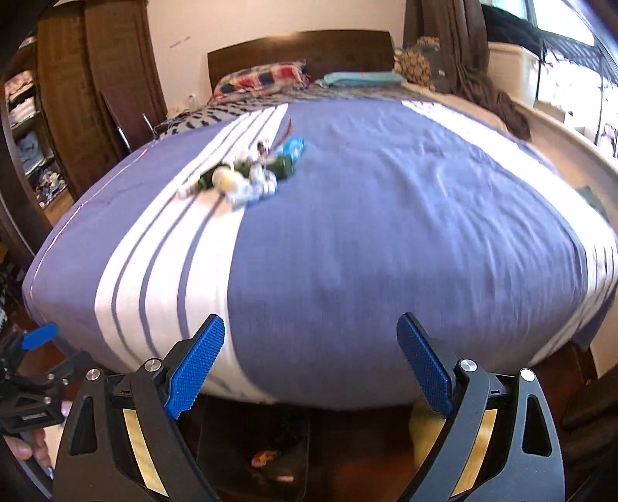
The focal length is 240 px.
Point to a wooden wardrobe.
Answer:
(97, 77)

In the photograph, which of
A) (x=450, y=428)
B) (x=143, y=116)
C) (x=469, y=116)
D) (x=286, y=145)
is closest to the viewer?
(x=450, y=428)

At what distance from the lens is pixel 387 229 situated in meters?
0.208

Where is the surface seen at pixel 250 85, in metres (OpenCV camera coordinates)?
(-0.385, -1.115, 1.257)

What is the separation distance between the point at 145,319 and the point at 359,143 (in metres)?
0.413

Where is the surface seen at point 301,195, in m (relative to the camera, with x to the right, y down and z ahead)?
(-0.009, -0.067, 0.265)

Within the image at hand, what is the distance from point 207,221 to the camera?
0.256 meters

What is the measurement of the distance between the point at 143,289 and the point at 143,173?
18.47 inches

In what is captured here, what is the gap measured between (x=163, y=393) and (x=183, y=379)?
0.011 meters

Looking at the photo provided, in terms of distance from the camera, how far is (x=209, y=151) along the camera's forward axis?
0.495 m

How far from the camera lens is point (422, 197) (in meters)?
0.235

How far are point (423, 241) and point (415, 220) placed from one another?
2.7cm

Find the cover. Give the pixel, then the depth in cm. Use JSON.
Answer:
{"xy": [386, 231], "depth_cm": 20.6}

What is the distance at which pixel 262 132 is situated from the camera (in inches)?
20.58

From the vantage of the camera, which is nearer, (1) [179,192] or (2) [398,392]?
(2) [398,392]

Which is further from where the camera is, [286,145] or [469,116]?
[469,116]

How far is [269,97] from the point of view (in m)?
1.202

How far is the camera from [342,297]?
0.587ft

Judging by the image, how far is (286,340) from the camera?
178 millimetres
